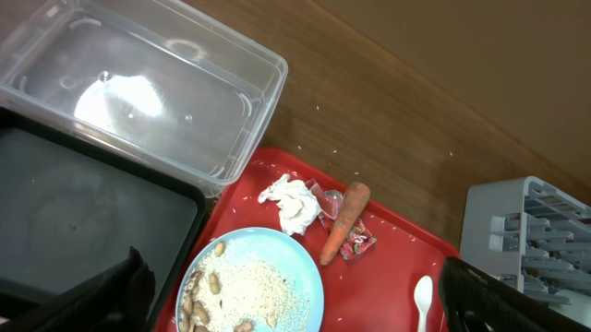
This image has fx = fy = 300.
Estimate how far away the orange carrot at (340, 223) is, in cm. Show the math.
True size ≈ 12.5 cm
Edge pixels: (320, 260), (363, 184)
Size in pixels = √((363 − 320)² + (260 − 184)²) = 87 px
Distance = focal length × true size ÷ size in pixels = 300 × 12.5 ÷ 87 = 43.1 cm
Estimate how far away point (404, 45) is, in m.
0.57
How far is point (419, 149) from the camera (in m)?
0.55
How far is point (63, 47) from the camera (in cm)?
40.4
